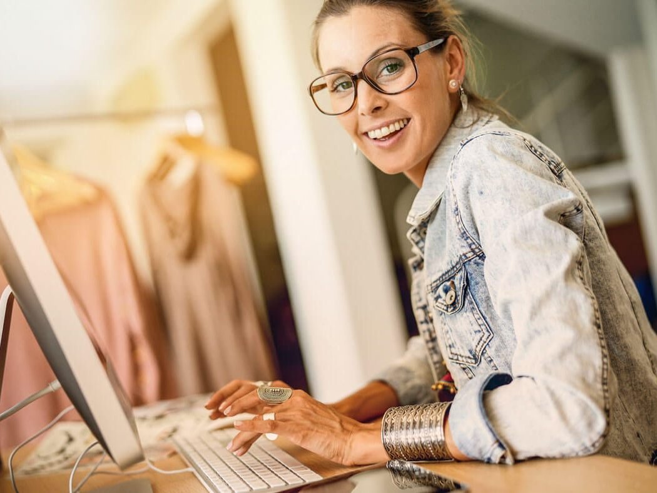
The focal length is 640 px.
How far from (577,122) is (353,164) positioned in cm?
196

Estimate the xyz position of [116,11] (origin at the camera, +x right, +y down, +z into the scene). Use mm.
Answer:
(-822, -909, 2492)

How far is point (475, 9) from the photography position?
2.88 m

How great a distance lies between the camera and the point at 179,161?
7.43ft

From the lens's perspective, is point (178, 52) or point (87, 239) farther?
point (178, 52)

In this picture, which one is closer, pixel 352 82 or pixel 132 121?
pixel 352 82

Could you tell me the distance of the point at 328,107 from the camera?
0.94 m

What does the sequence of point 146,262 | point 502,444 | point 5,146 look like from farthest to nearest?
point 146,262 → point 5,146 → point 502,444

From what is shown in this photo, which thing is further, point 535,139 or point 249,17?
point 249,17

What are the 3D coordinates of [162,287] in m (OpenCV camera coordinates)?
(-0.58, 0.14, 2.25)

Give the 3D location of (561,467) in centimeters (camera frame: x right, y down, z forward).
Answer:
(22, 21, 62)

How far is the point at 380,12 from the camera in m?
0.85

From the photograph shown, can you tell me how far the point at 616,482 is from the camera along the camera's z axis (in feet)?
1.86

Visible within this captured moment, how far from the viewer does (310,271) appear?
212 centimetres

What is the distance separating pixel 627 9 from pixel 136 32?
2.12 meters

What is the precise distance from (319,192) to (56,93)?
1.47 metres

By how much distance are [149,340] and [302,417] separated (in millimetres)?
1459

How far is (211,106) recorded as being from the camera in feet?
7.80

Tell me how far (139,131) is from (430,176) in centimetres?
185

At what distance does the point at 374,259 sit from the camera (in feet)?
6.59

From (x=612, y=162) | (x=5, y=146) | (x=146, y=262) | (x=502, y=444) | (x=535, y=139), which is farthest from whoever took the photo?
(x=612, y=162)

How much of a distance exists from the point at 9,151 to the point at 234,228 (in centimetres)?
76

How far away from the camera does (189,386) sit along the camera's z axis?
2188 millimetres
